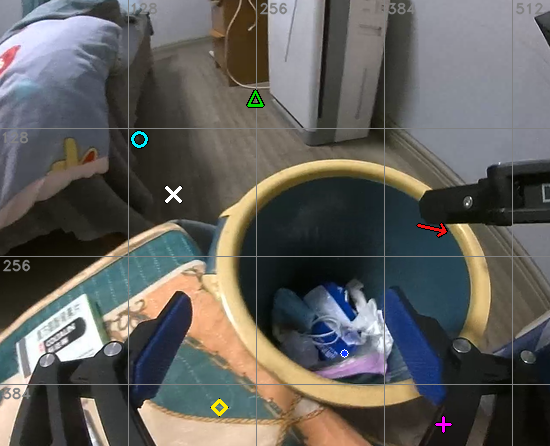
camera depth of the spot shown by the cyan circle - 0.871 meters
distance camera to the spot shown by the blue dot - 0.335 meters
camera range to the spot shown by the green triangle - 1.070 meters
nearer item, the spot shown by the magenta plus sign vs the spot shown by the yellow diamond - the spot shown by the magenta plus sign
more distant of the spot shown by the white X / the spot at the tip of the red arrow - the spot shown by the white X
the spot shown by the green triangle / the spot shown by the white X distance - 0.648 meters
